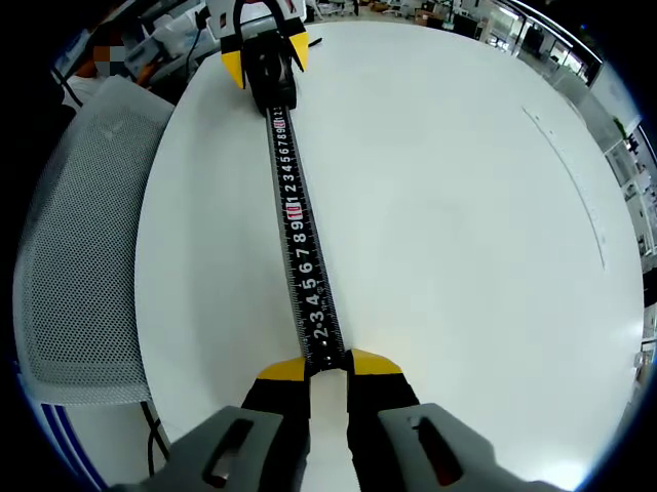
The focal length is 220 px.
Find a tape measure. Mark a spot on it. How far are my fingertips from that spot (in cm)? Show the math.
Where the fingertips would meet: at (338, 352), depth ≈ 12.5 cm
Tape measure: at (313, 308), depth ≈ 12.0 cm
Forward = object depth - fingertip depth = 12.0 - 12.5 = -0.5 cm
Right of the fingertips ≈ -1.4 cm
Down from the fingertips ≈ -3.1 cm
Total distance = √(forward² + right² + down²) = √((-0.5)² + (-1.4)² + (-3.1)²) = 3.4 cm
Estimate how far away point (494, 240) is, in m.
0.14
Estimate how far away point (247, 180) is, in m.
0.17
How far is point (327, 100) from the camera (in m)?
0.19
